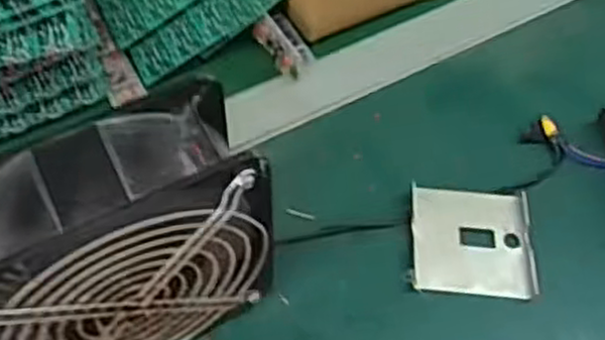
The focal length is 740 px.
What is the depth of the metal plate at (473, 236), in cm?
43.6
